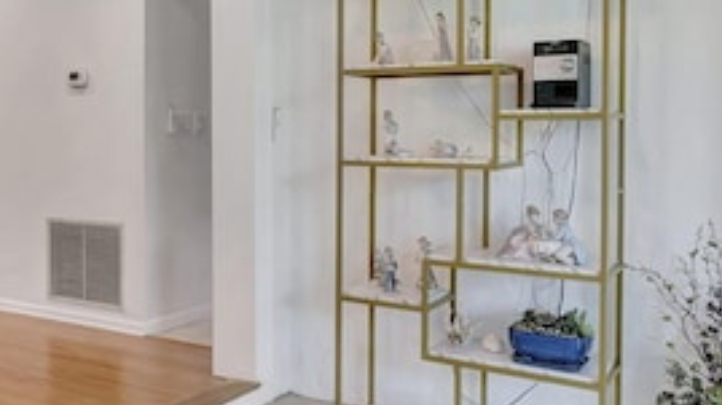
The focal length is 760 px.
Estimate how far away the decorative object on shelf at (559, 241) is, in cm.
247.5
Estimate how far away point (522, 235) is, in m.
2.557
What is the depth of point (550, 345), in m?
2.438
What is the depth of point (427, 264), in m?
2.861
